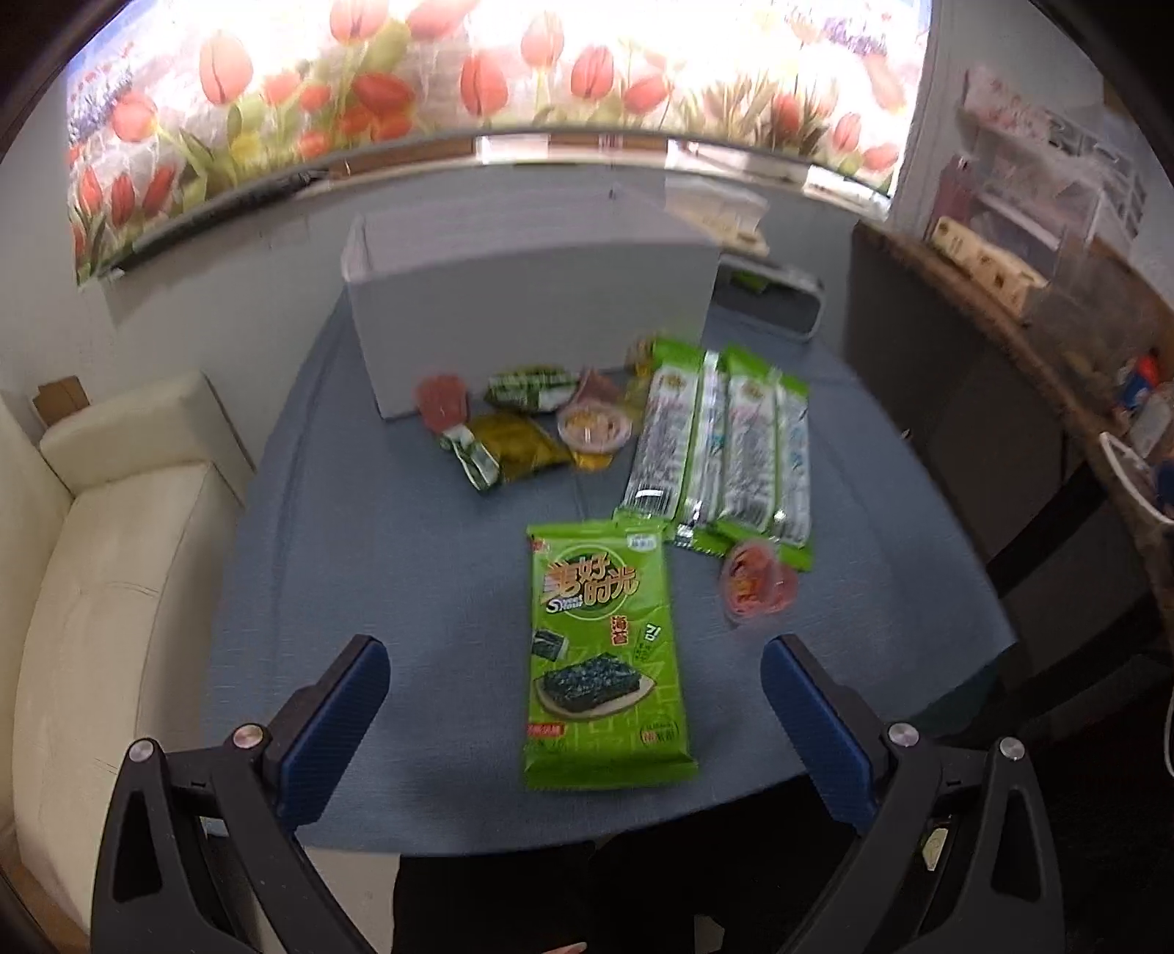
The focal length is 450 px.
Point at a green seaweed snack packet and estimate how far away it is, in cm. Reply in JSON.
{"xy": [605, 723], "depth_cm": 18.8}
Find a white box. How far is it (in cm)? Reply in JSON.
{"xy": [503, 279], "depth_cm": 27.6}
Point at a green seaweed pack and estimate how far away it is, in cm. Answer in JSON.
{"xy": [768, 455], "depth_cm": 26.9}
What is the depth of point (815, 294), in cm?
39.2
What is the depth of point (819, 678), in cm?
8.4
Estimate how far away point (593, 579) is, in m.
0.23
